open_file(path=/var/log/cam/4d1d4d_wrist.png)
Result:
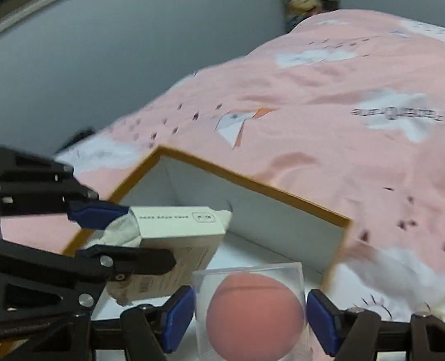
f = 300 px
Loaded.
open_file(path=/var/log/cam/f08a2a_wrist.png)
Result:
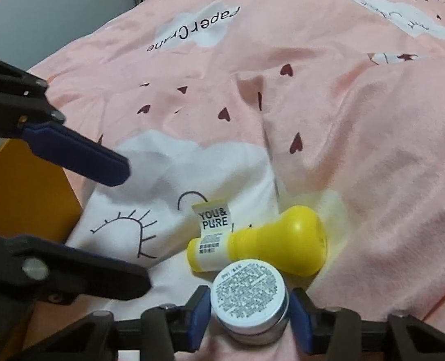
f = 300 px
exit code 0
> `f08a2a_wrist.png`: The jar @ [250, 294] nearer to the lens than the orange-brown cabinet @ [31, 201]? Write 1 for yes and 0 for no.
1
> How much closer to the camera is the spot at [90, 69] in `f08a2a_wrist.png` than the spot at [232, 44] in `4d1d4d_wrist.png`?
4.1ft.
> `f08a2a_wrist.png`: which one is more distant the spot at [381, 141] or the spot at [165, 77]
The spot at [165, 77].
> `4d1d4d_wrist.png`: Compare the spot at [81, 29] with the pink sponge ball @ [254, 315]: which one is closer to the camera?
The pink sponge ball @ [254, 315].
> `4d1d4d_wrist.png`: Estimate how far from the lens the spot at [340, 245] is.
0.8ft.
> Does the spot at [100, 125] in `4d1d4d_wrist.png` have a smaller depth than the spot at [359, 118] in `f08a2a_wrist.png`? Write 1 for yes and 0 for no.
0
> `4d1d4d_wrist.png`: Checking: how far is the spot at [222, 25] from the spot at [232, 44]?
0.5ft.
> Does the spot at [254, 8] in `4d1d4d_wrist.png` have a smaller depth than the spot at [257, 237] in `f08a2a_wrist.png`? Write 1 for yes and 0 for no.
0
